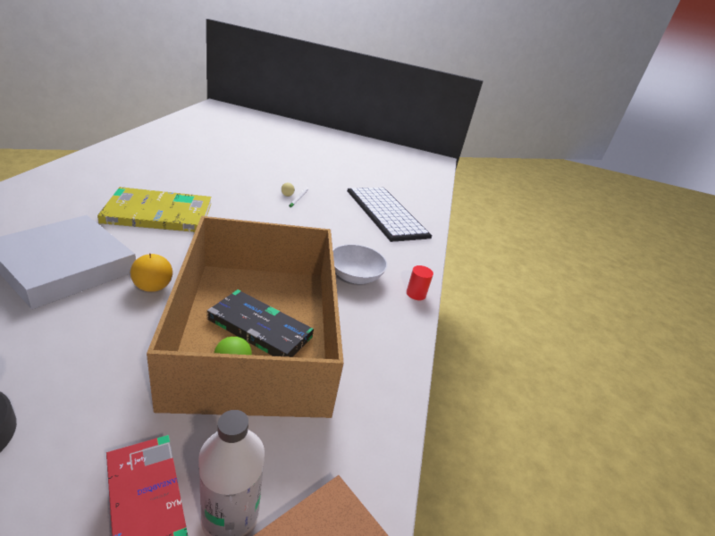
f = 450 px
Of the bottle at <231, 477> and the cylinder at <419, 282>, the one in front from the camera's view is the bottle.
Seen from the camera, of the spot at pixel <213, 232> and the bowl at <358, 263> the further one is the bowl at <358, 263>.
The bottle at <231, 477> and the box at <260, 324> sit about 0.367m from each other.
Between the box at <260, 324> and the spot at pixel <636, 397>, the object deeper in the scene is the spot at pixel <636, 397>.
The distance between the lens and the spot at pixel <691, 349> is 2.329m.
